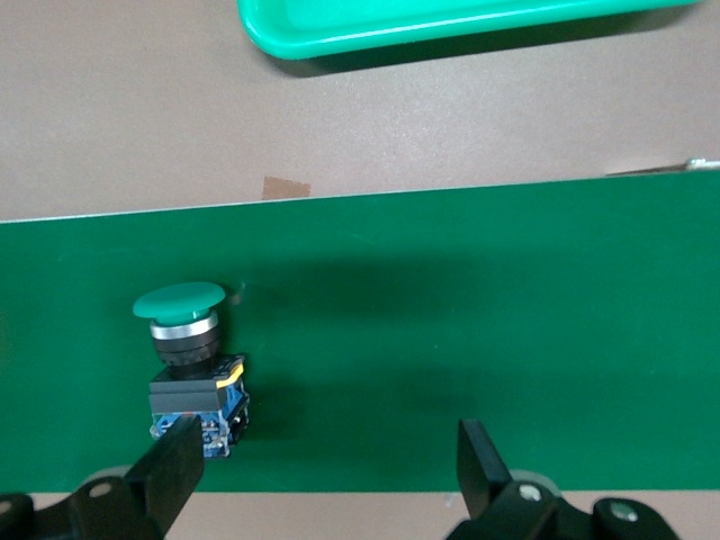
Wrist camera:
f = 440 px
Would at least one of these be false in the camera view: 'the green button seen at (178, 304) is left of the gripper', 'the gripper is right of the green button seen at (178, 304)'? No.
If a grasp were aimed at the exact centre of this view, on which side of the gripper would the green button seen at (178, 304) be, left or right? Left.
